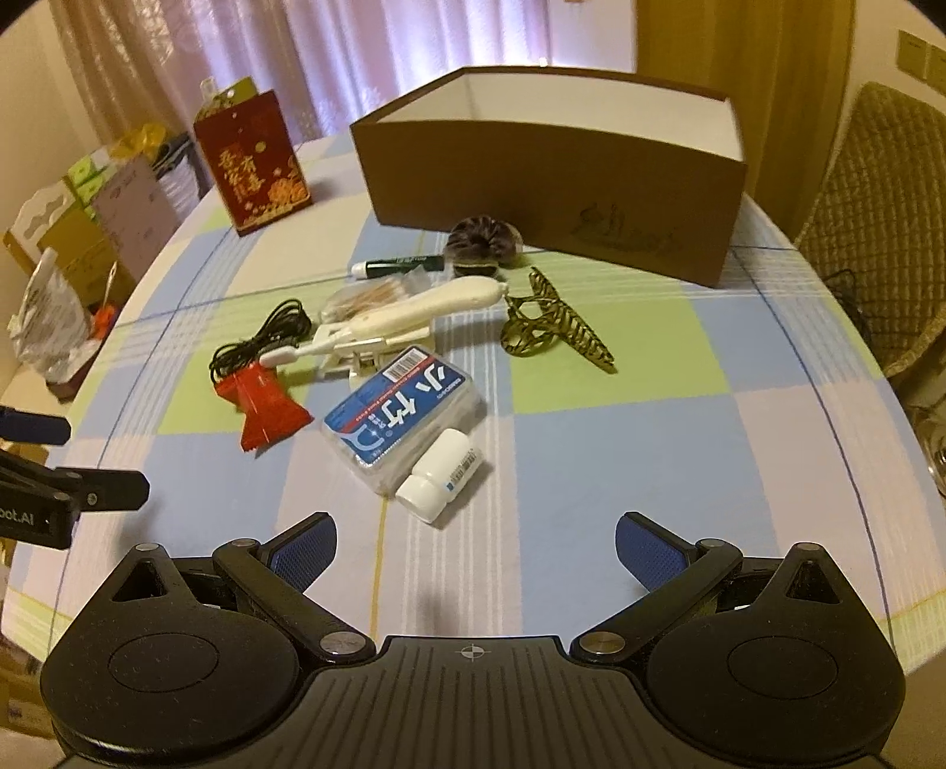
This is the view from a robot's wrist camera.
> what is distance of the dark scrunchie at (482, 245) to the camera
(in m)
approximately 0.350 metres
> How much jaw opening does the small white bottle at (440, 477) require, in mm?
approximately 28 millimetres
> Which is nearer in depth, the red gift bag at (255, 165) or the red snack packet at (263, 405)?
the red snack packet
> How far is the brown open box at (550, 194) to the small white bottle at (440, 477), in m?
approximately 0.245 metres
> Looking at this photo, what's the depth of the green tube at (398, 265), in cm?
approximately 37.5 centimetres
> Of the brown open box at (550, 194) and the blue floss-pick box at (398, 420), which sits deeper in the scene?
the brown open box
